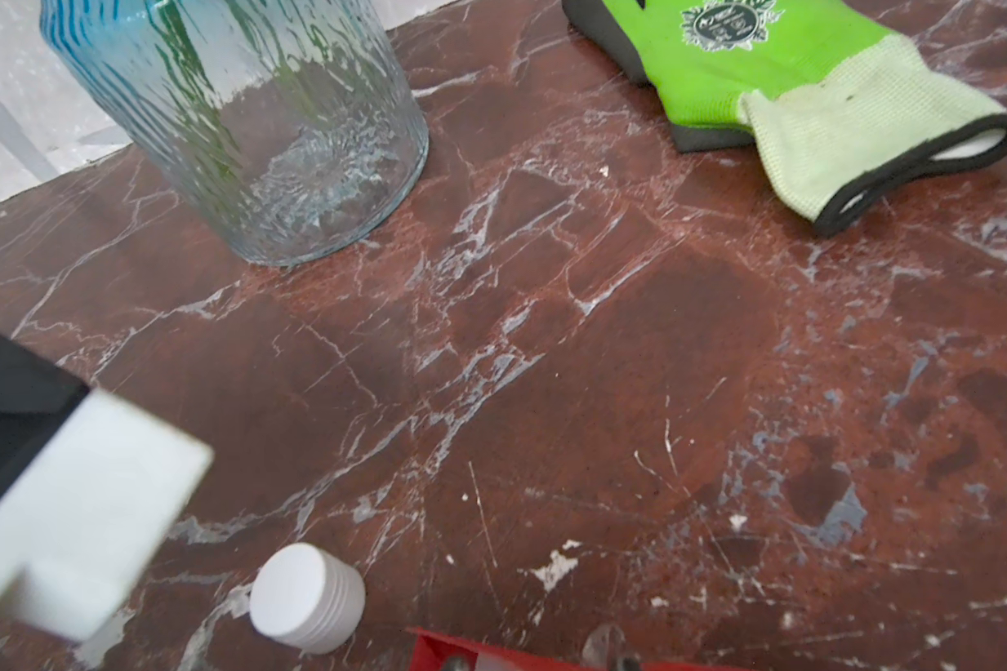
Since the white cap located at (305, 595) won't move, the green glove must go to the left in the image to meet it.
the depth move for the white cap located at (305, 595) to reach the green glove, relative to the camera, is farther
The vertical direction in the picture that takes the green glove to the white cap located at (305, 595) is down.
